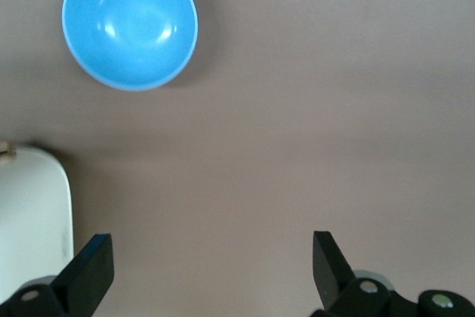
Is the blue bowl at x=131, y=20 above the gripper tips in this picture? Yes.
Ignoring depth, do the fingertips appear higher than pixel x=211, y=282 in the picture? Yes.
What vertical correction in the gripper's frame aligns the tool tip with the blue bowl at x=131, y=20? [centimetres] Shift 14.6 centimetres up.
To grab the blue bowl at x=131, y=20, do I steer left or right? The blue bowl? left.
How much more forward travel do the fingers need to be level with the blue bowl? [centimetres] Looks like 23.4 centimetres.
